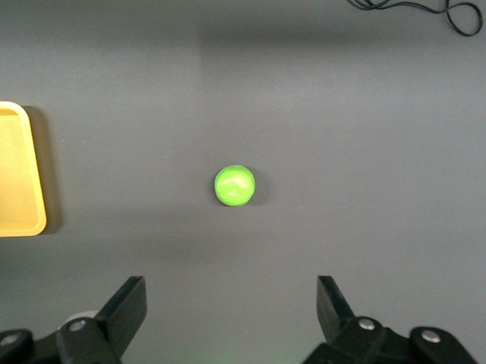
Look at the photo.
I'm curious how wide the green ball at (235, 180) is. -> 7.4 centimeters
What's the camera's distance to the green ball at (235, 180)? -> 52.7 centimeters
